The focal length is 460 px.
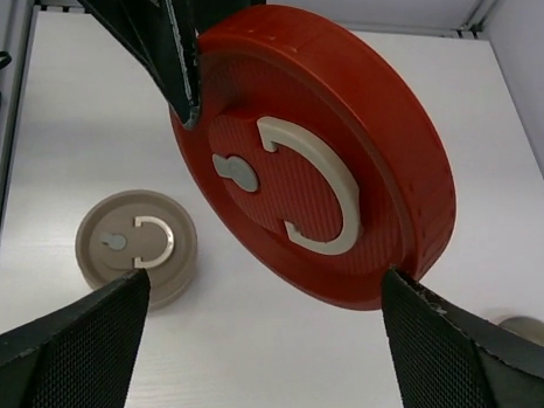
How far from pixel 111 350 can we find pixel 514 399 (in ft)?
0.304

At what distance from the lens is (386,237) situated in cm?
14.4

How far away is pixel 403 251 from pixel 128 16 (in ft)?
0.407

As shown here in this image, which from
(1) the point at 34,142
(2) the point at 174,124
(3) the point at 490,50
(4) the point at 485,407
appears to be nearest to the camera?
(4) the point at 485,407

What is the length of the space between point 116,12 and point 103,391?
0.127 metres

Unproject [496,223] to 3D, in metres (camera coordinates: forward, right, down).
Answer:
(0.603, 0.298, 0.026)

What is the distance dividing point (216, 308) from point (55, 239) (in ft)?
0.623

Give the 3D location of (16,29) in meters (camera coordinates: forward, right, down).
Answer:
(0.608, -0.338, -0.230)

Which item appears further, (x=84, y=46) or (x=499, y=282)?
(x=84, y=46)

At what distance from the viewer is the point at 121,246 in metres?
0.436

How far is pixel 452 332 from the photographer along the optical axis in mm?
95

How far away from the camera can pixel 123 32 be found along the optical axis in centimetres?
16.2

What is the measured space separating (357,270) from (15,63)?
585mm

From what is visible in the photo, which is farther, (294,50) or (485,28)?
(485,28)

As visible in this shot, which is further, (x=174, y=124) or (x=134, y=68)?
(x=134, y=68)

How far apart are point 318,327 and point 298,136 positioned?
0.390 meters

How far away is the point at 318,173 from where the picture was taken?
146 millimetres

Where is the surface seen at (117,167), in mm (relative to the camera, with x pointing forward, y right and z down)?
(545, -184, -43)

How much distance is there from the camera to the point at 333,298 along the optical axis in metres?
0.181

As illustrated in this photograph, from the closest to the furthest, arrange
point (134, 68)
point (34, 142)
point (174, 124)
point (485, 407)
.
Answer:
point (485, 407), point (174, 124), point (34, 142), point (134, 68)

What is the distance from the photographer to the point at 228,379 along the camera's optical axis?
45.7 centimetres

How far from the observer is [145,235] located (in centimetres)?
44.7

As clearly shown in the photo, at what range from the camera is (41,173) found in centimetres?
52.4
